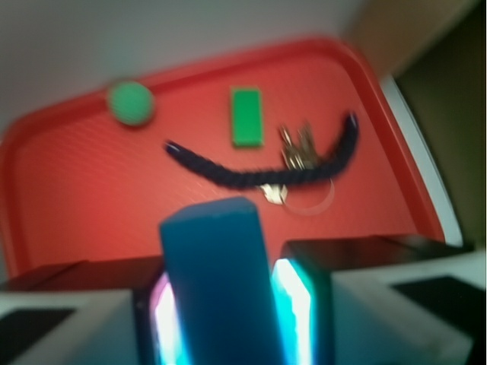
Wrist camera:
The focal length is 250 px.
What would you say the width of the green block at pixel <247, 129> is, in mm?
I'd estimate 30 mm.

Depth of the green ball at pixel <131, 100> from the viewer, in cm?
23.6 cm, roughly.

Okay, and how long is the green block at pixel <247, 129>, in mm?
I'd put the green block at pixel <247, 129> at 61 mm.

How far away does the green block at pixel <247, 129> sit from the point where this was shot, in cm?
About 25.2 cm from the camera.

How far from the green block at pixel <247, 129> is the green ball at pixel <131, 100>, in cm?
They're about 11.6 cm apart.

